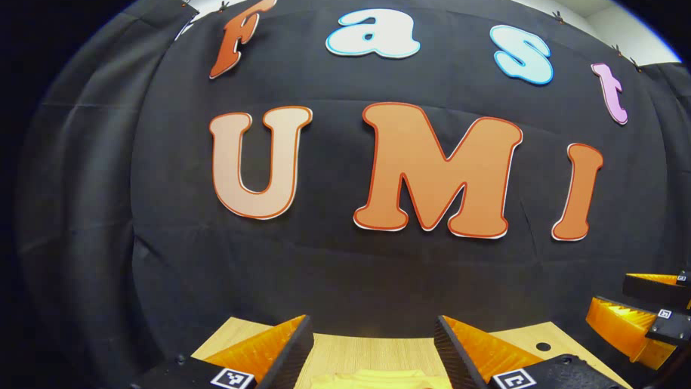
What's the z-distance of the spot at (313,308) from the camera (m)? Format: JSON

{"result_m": 0.620}

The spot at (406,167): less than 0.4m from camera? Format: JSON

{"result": false}

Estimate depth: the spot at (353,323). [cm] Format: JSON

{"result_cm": 60.9}

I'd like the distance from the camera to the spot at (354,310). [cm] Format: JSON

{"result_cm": 60.4}

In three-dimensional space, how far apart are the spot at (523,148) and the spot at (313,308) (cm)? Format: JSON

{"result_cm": 75.0}

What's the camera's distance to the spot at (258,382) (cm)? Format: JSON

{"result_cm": 6.8}

